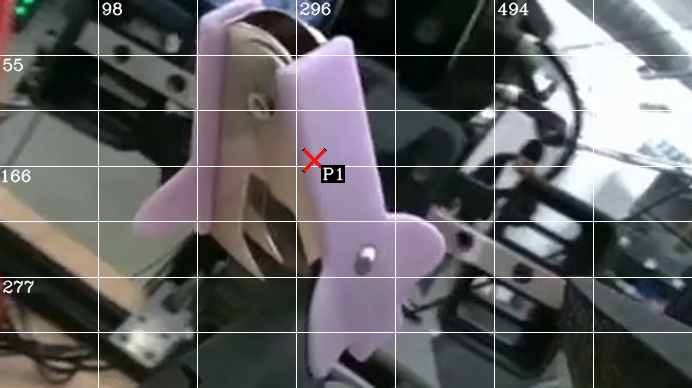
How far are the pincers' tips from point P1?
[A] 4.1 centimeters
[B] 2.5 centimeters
[A]
